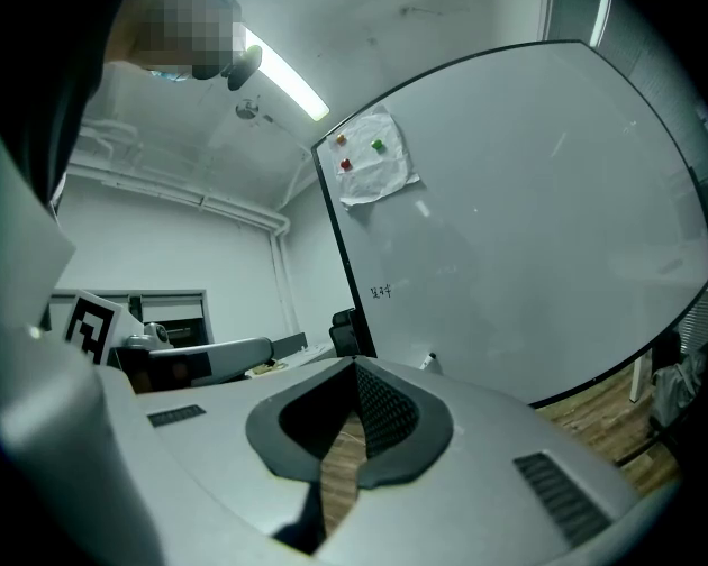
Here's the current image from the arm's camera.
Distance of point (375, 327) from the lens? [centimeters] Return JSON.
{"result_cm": 39.5}
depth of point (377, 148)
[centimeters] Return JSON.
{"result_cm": 37.0}
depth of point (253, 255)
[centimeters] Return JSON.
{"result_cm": 244.4}
